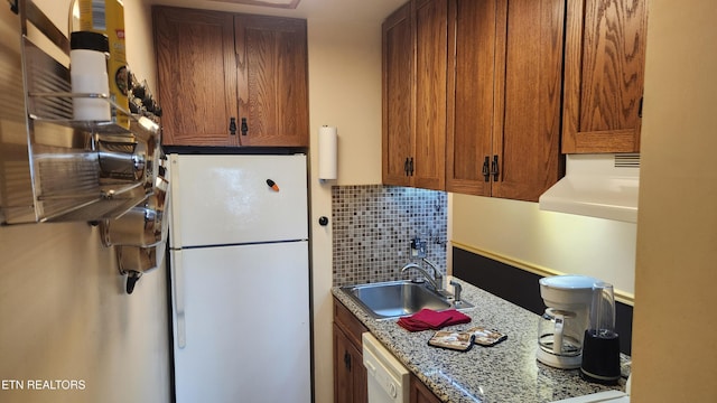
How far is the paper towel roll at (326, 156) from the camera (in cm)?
259.0
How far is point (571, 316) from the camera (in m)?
1.641
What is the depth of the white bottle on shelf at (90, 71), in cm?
72.1
